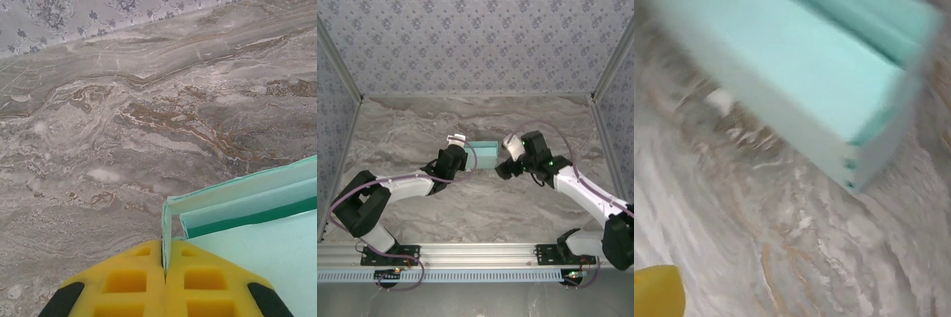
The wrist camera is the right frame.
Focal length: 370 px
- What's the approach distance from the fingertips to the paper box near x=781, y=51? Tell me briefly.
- 9.0cm in the pointing direction.
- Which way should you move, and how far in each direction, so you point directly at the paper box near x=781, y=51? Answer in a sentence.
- Go 2.3cm to the left and 3.7cm up.
